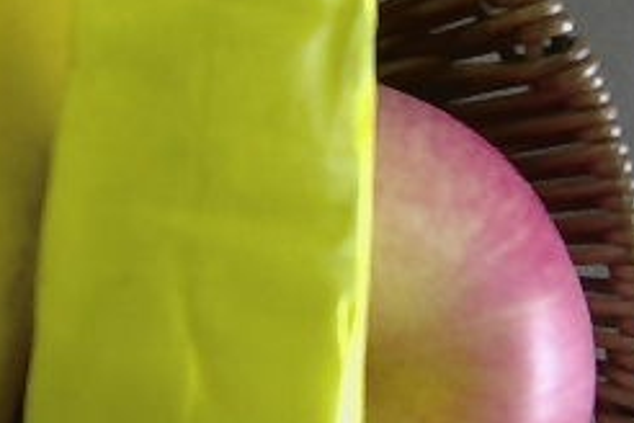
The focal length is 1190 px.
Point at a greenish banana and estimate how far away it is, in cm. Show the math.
Position in the image: (207, 205)
Edge pixels: (55, 143), (372, 156)
Size in the image = √((372 − 55)² + (156 − 143)²) = 317 px
Real size ≈ 3.3 cm
Depth = focal length × real size / size in the image = 1190 × 3.3 / 317 = 12.4 cm
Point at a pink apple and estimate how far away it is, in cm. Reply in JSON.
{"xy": [465, 385], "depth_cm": 14.7}
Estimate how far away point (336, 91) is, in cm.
12.0
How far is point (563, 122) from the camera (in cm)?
19.2
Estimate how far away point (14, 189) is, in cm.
14.1
